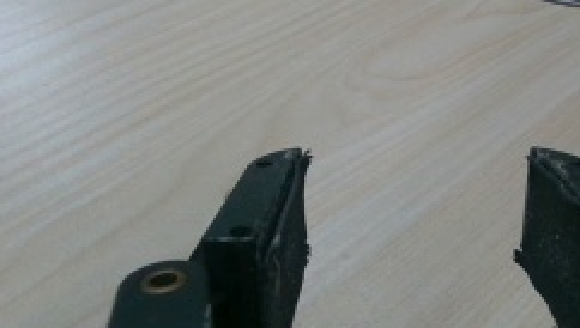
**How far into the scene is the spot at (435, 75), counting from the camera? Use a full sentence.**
Seen from the camera, the spot at (435, 75) lies at a depth of 10in.

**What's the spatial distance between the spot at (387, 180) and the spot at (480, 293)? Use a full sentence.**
From the spot at (387, 180) to the spot at (480, 293) it is 2in.

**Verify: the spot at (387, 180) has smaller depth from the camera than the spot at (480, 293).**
no

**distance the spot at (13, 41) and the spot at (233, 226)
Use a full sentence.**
Going straight from the spot at (13, 41) to the spot at (233, 226) covers 9in.

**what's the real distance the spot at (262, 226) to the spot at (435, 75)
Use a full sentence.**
In the real scene, the spot at (262, 226) and the spot at (435, 75) are separated by 7in, point to point.

